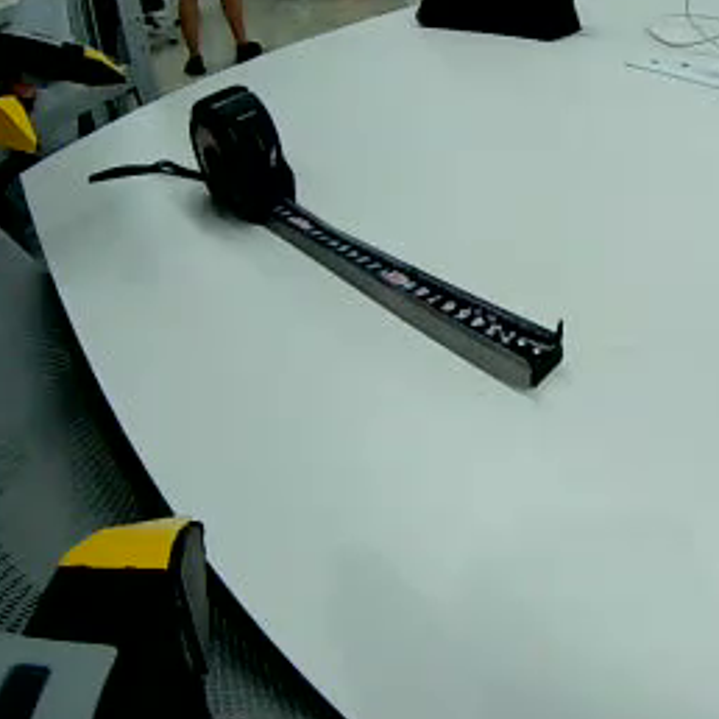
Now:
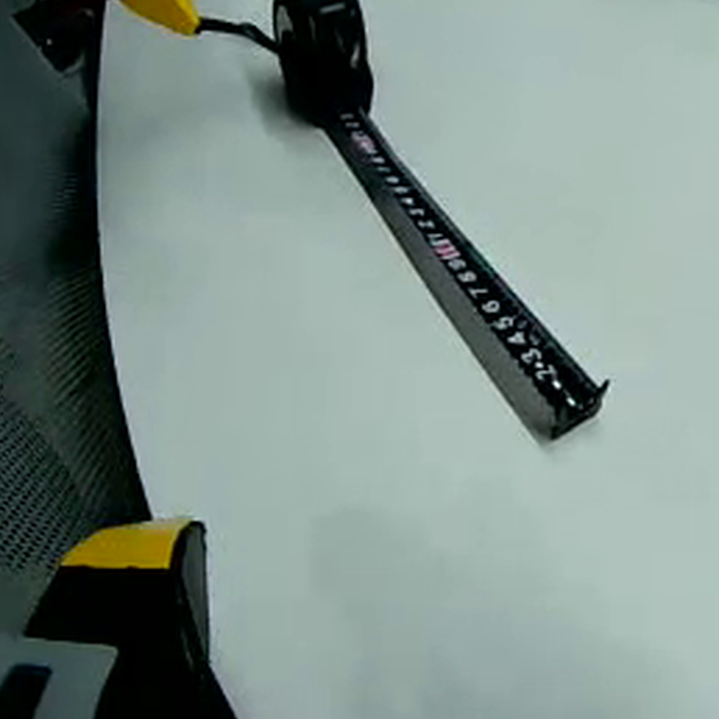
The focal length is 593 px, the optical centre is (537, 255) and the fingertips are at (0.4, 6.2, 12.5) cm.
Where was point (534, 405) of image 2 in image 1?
[509, 366]
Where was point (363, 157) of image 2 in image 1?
[303, 234]
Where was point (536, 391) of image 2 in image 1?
[508, 354]
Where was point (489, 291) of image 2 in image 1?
[442, 296]
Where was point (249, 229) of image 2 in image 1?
[223, 316]
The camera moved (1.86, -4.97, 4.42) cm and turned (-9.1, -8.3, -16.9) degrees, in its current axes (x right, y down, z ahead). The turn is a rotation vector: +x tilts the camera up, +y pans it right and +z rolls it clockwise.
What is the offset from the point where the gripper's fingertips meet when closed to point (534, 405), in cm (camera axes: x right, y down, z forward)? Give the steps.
Same point in image 1: (509, 366)
Lens distortion: small
Without the rotation = (509, 366) rotated by (9.1, 8.3, 16.9) degrees = (577, 272)
Parallax in y = 272 − 405 = -133 px
Pixels from centre = 272 − 255 = 17 px
Depth = (focal length × move down − pixels from centre × move ahead) ÷ parallax = (593 × (-4.97) − 17 × 4.42) ÷ (-133) = (-2947.21 − 75.14) ÷ (-133) = -3022.35 ÷ (-133) = 22.7 cm
Right of the camera = (x − centre x) × depth ÷ focal length = (534 − 537) × 22.7 ÷ 593 = -0.1 cm
Down from the camera = (y − centre y) × depth ÷ focal length = (405 − 255) × 22.7 ÷ 593 = 5.7 cm
From the fingertips = (right, down, depth) − fingertips = (-0.1, 5.7, 22.7) − (0.4, 6.2, 12.5) = (-0.5, -0.5, 10.2) cm
Would closing now pinch that exact spot? no
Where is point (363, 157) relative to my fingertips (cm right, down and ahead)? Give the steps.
Same point in image 1: (303, 234)
Lens distortion: small
Without the rotation = (303, 234) rotated by (9.1, 8.3, 16.9) degrees = (421, 88)
Parallax in y = 88 − 157 = -69 px
Pixels from centre = 88 − 255 = -167 px
Depth = (focal length × move down − pixels from centre × move ahead) ÷ parallax = (593 × (-4.97) − (-167) × 4.42) ÷ (-69) = (-2947.21 − (-738.14)) ÷ (-69) = -2209.07 ÷ (-69) = 32.0 cm
Right of the camera ≈ -9.8 cm
Down from the camera ≈ -5.5 cm
From the fingertips = (right, down, depth) − fingertips = (-9.8, -5.5, 32.0) − (0.4, 6.2, 12.5) = (-10.2, -11.7, 19.5) cm
Would closing now pinch that exact spot? no
